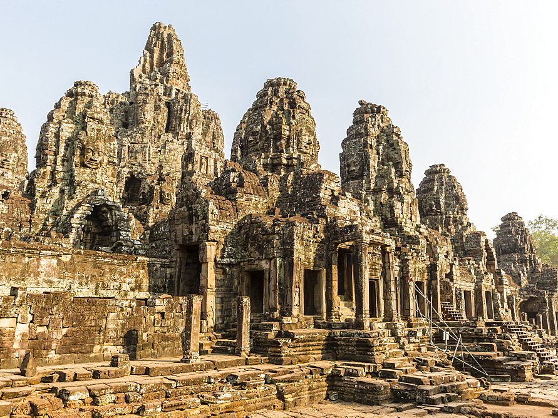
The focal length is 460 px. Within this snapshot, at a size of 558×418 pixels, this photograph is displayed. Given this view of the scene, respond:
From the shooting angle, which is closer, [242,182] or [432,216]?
[242,182]

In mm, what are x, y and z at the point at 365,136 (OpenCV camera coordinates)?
(6371, -5373, 33903)

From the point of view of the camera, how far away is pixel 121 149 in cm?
4468

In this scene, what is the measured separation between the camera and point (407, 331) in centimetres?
1707

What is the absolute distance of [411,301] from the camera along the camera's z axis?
2061 cm

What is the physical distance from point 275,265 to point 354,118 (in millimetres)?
21858

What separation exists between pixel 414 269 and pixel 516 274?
27.0 meters

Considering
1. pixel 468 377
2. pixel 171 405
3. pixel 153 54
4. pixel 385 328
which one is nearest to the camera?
pixel 171 405

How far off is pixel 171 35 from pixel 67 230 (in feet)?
142

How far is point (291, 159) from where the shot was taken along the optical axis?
22.4 meters

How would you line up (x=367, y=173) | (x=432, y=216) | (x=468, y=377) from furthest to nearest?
(x=432, y=216), (x=367, y=173), (x=468, y=377)

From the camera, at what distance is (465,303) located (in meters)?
31.8

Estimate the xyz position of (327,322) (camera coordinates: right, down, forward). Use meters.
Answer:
(1.69, 3.98, 16.15)

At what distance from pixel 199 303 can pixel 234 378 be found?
8.29 feet

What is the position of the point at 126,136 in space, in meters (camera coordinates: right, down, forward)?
(-15.56, -7.44, 47.31)

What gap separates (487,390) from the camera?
12.2 metres

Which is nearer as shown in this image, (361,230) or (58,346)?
(58,346)

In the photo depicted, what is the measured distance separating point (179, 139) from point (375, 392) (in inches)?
1599

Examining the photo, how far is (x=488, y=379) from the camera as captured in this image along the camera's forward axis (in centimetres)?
1515

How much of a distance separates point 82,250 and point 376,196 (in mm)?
21470

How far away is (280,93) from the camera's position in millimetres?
24330

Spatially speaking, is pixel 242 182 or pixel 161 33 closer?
pixel 242 182

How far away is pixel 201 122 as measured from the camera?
170 ft
